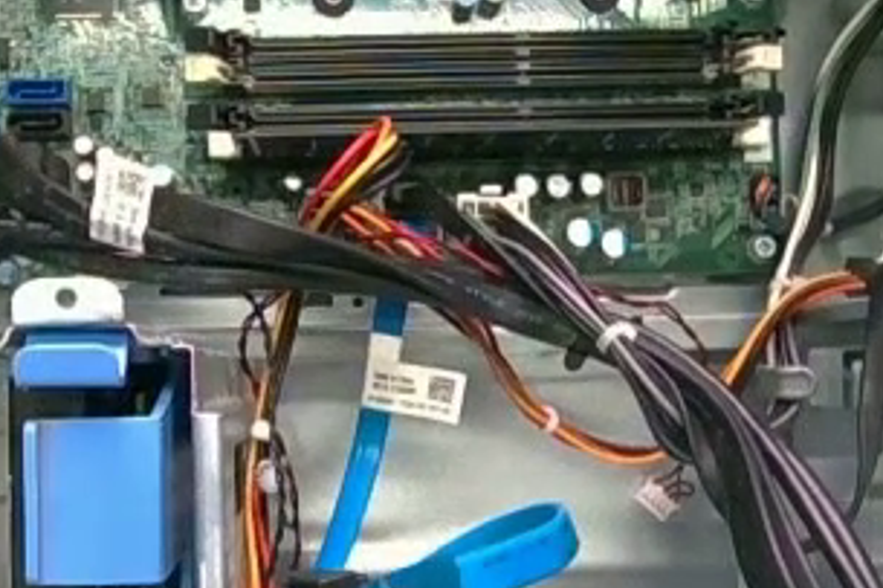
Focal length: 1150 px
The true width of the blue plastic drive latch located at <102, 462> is 2.8 cm.
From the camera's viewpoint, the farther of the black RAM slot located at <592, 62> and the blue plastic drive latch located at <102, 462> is the black RAM slot.
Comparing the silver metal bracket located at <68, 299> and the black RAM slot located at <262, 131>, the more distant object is the black RAM slot.
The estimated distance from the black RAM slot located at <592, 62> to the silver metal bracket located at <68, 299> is 18.9 cm.
